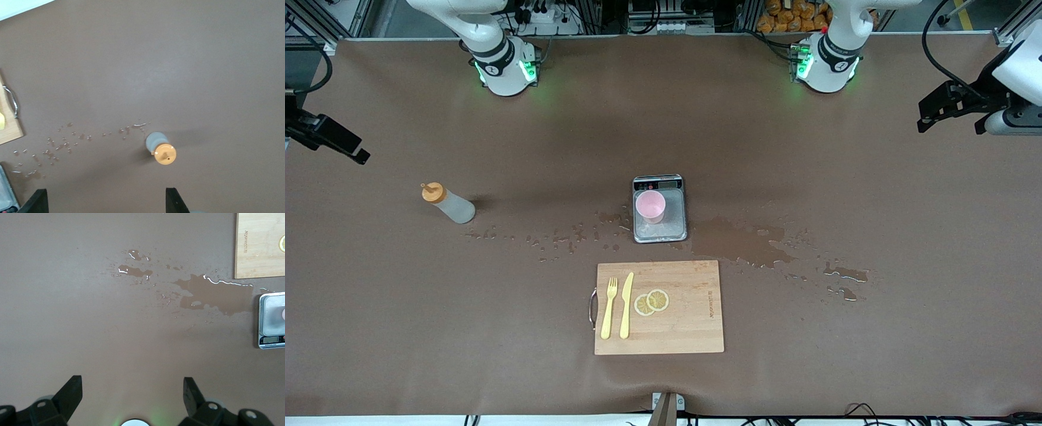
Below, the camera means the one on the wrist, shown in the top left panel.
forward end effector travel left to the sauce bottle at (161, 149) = 32.4 centimetres
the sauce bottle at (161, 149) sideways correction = right by 11.3 centimetres
